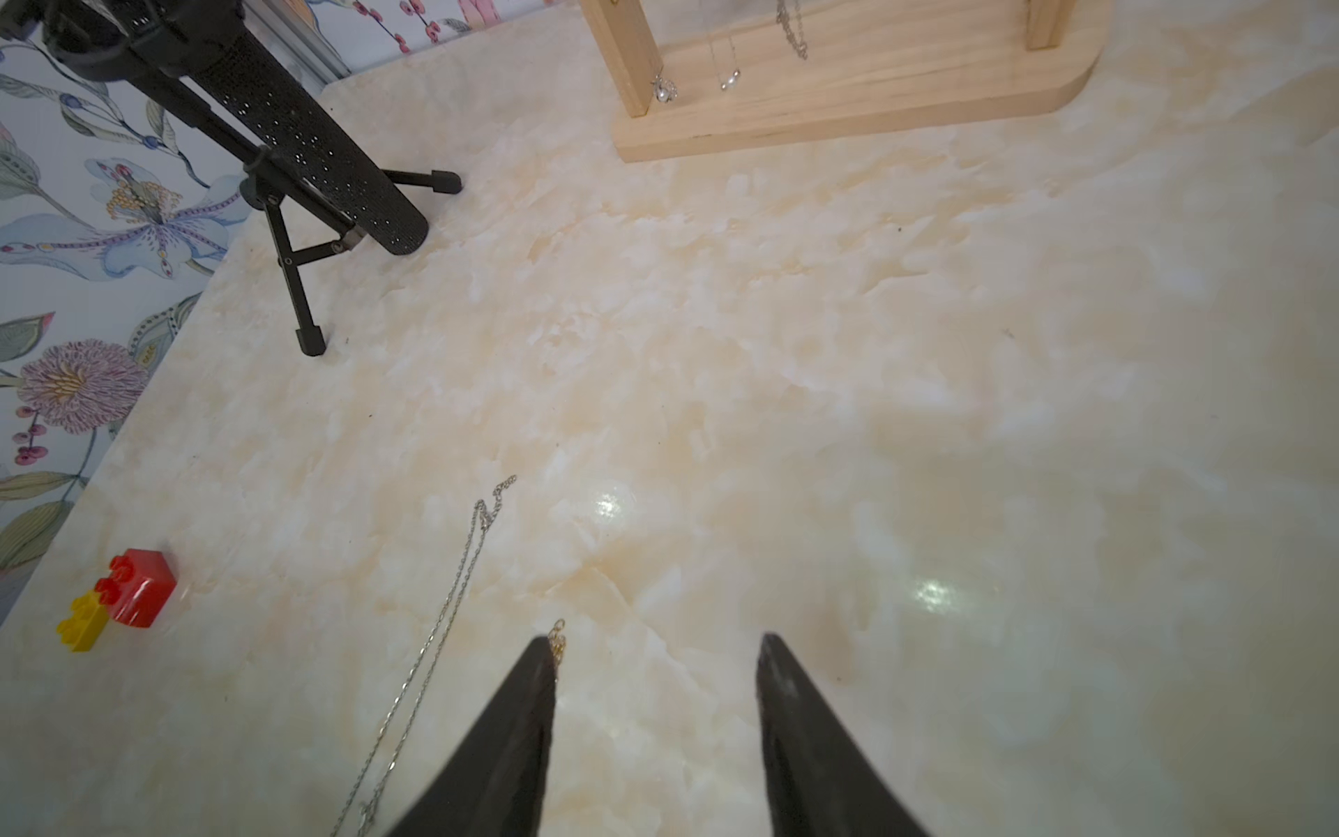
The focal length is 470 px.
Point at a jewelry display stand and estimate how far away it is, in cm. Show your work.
Position in the image: (909, 62)
Edge pixels: (614, 80), (1086, 80)
Apparent size = 1086 - 614 = 472 px
Physical size ≈ 23.0 cm
Depth = focal length * physical size / apparent size = 470 * 23.0 / 472 = 22.9 cm
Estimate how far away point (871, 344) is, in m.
0.201
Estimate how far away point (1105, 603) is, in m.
0.144
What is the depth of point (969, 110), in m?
0.216
